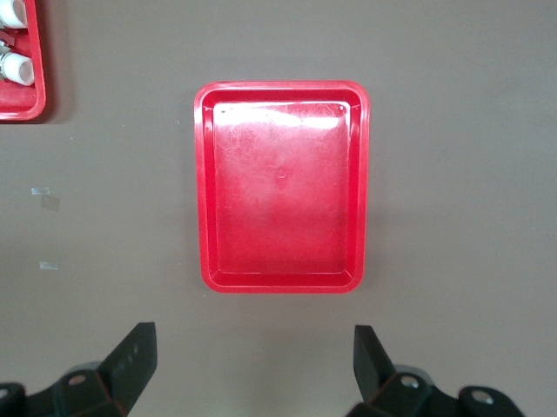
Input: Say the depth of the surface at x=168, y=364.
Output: roughly 60.9 cm
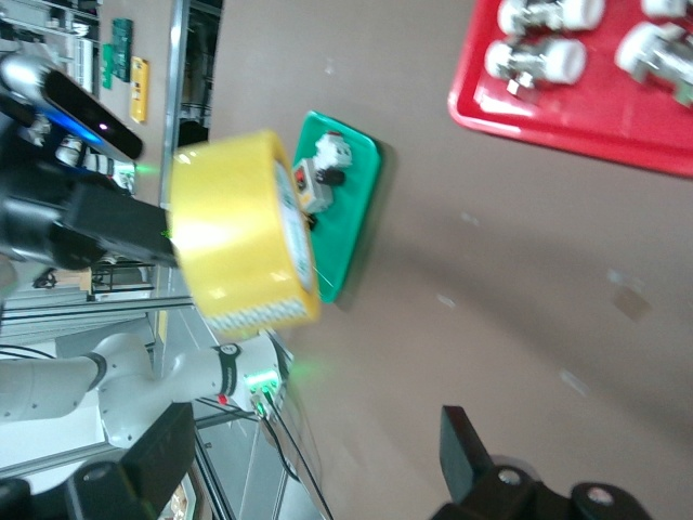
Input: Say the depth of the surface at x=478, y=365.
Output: roughly 58.6 cm
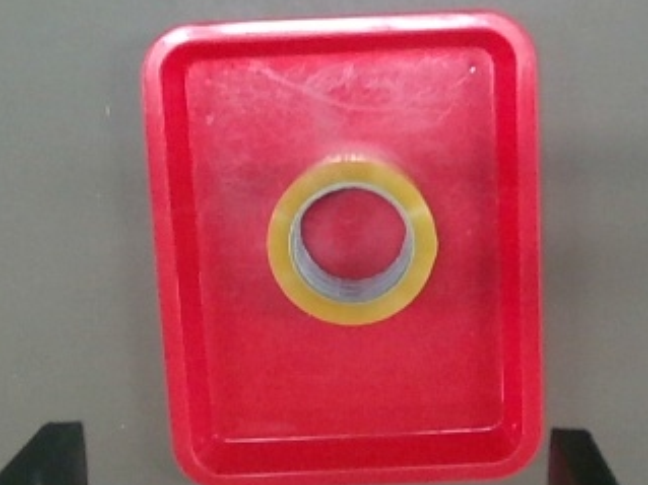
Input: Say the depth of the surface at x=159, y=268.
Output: roughly 55.4 cm
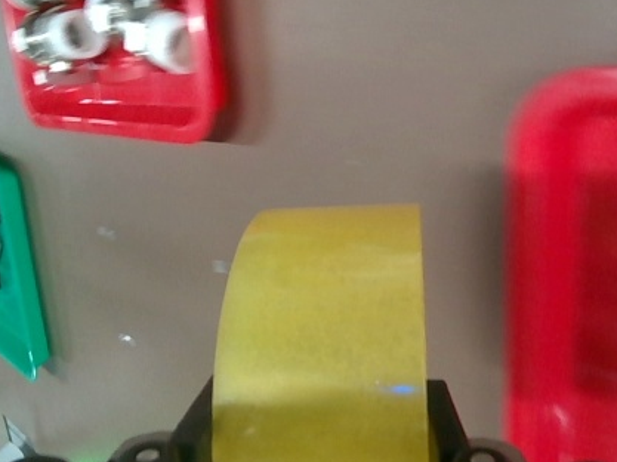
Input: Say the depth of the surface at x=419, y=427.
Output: roughly 12.2 cm
